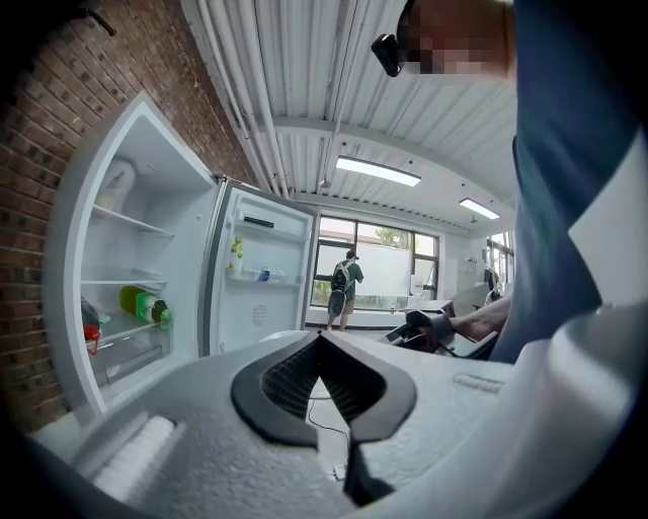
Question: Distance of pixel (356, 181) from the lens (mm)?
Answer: Around 2745 millimeters.

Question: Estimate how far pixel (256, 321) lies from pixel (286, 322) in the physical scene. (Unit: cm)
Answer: Just about 14.8 centimeters.

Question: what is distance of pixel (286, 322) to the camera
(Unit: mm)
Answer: Somewhere near 710 millimeters.

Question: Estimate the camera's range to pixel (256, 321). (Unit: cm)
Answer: 62.1 centimeters from the camera.

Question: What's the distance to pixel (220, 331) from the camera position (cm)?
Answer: Roughly 50.9 centimeters.

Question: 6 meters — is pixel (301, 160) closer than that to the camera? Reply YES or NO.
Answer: YES

